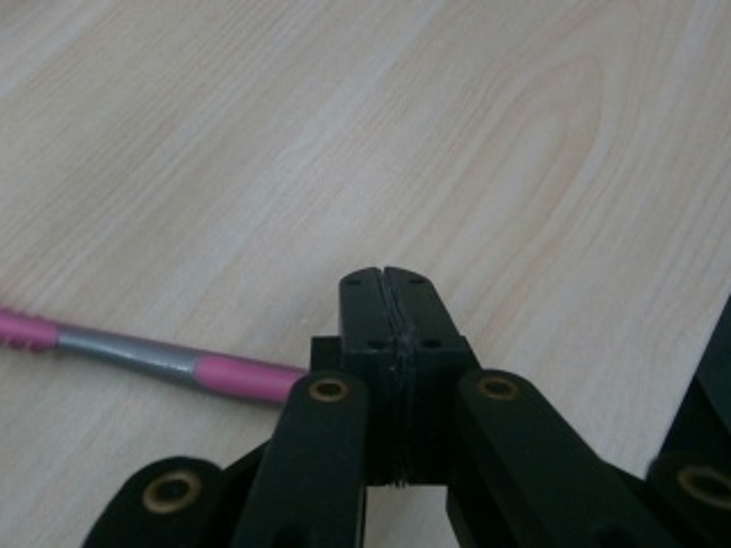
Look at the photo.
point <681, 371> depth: 125 mm
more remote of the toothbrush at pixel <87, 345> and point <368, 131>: point <368, 131>
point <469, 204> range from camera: 134 mm
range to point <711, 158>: 145 mm
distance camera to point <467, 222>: 132 mm
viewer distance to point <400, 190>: 133 mm
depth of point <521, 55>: 151 mm
